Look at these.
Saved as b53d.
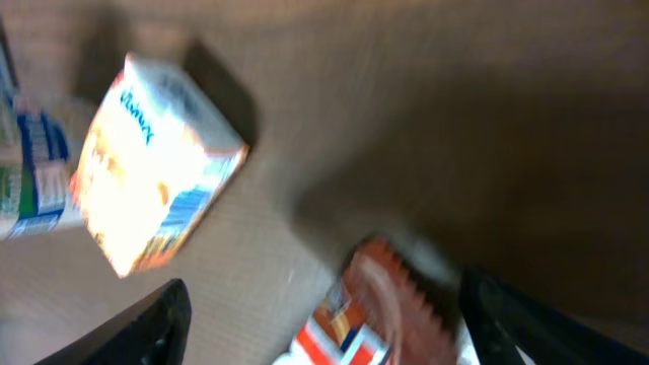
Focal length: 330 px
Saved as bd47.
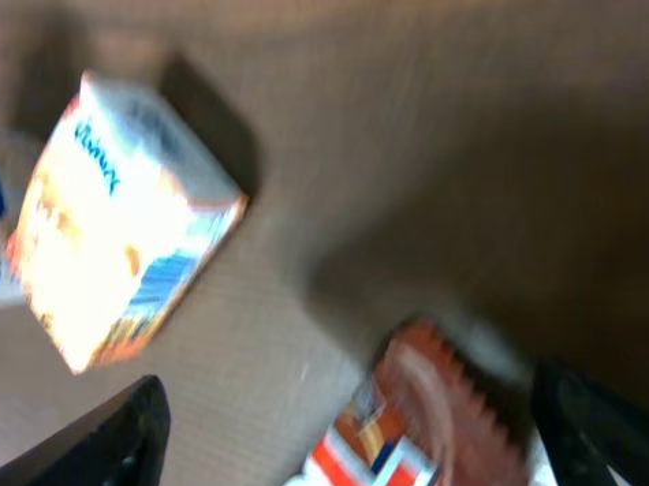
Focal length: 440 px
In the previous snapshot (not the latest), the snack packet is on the left.
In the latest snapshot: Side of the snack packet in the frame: left.
